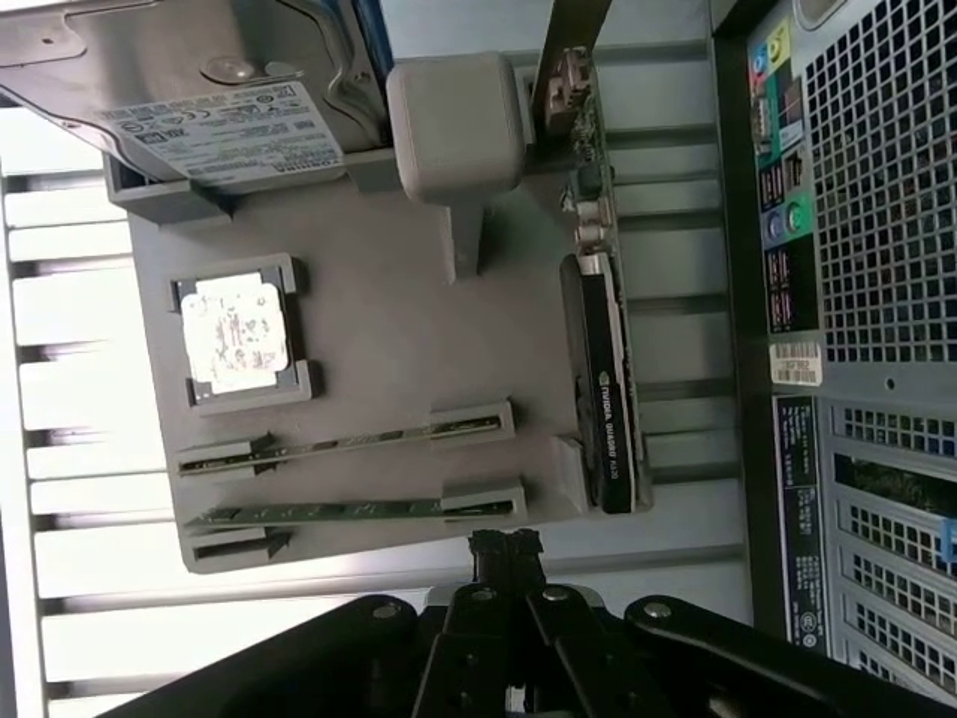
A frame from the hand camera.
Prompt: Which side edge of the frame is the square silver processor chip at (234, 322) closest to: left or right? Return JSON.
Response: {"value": "left"}

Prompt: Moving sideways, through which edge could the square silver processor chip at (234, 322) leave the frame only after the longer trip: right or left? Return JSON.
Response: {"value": "right"}

